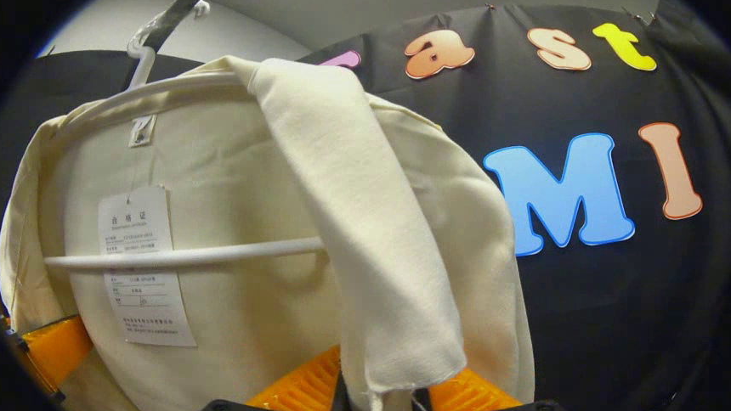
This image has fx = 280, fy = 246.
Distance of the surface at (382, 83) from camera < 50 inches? yes
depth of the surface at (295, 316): 5.1 inches
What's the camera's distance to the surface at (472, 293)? 4.7 inches
